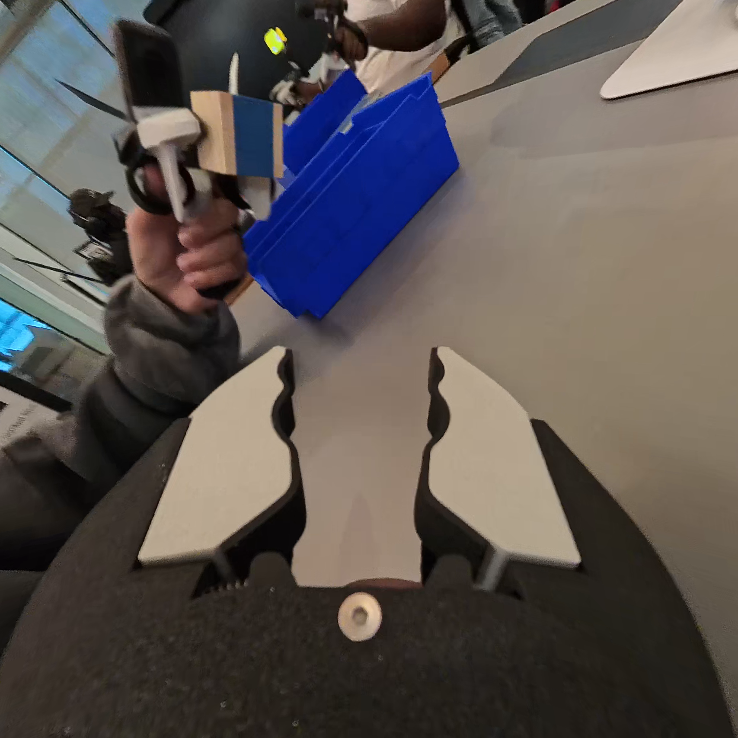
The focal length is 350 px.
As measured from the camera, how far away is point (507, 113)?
1.475 feet

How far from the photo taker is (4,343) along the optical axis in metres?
3.791

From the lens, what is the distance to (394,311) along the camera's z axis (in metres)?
0.348

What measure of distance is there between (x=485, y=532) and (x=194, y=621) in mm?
49

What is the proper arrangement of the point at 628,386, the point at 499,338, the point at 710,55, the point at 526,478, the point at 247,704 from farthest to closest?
1. the point at 710,55
2. the point at 499,338
3. the point at 628,386
4. the point at 526,478
5. the point at 247,704

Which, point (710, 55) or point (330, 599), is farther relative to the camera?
point (710, 55)

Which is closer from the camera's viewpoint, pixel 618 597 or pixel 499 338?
pixel 618 597

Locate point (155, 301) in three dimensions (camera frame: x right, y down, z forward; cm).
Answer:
(-20.3, -6.4, 33.0)

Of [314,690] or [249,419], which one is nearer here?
[314,690]

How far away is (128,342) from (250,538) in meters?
0.361

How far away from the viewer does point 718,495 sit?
0.132 m

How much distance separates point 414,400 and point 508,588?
199 millimetres

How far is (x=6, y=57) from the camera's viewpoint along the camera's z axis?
3353 mm

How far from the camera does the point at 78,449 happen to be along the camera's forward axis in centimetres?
35.8

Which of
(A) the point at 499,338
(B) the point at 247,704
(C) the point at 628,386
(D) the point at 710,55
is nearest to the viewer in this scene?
(B) the point at 247,704

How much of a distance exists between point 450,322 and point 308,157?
2.700 feet

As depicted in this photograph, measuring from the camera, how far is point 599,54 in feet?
1.280

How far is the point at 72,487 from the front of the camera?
0.351m

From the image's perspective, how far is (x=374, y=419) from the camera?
10.80 inches

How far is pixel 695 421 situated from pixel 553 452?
4.63 inches

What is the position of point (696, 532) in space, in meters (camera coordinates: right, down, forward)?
(0.122, 0.061, 0.130)

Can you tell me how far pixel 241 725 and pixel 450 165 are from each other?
50.8 cm

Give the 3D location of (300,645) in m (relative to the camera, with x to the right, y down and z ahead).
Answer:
(-0.009, 0.037, 0.046)
